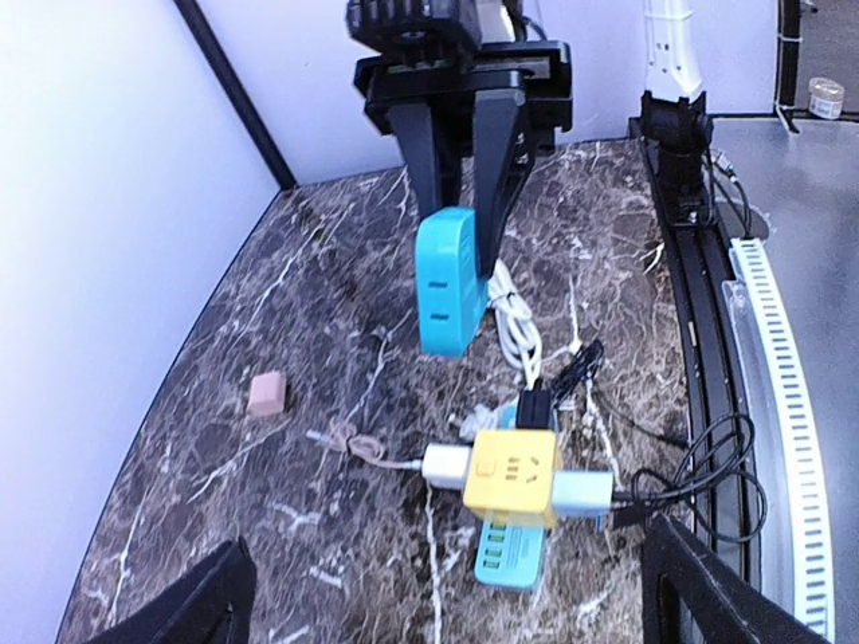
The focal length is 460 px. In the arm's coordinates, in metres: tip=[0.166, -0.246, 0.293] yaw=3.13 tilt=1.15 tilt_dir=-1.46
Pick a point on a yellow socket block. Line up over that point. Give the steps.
Yellow socket block: at (514, 463)
Going straight down, the gripper lands at: (532, 623)
Gap right in the picture ≈ 0.006 m (measured in the arm's xy plane; from this camera angle, the point appears left of the landing spot)
Gap up in the picture ≈ 0.106 m
Picture right, in the arm's axes = (cos(yaw), sin(yaw)) = (cos(3.13), sin(3.13)) = (-1.000, 0.012)
Picture up, in the arm's axes = (-sin(yaw), cos(yaw)) = (-0.012, -1.000)
Move = gap right · picture right + gap up · picture up = 0.006 · (-1.000, 0.012) + 0.106 · (-0.012, -1.000) = (-0.007, -0.106) m
Target = tip + move = (0.166, -0.246) + (-0.007, -0.106) = (0.159, -0.352) m
Distance to move = √((-0.007)² + (-0.106)²) = 0.106 m
Already lined up (within 0.02 m)? 0.106 ≥ 0.02, so no
